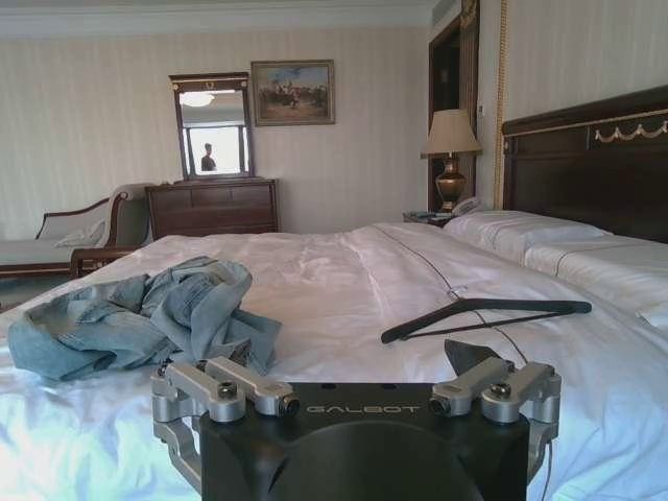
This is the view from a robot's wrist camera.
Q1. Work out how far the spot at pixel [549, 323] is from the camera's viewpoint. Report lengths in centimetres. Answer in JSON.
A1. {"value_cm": 83}

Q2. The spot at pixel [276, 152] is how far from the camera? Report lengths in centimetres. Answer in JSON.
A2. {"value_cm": 422}

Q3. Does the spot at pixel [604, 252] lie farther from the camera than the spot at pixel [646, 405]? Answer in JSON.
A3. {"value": true}

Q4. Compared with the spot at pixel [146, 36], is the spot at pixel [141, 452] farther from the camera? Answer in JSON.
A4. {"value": false}

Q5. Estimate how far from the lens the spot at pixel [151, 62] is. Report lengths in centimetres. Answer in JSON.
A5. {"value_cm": 396}

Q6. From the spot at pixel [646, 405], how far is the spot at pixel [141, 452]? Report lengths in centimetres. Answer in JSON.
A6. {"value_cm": 82}

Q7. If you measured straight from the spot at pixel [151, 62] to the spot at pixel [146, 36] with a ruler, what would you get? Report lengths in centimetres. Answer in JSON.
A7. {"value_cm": 24}

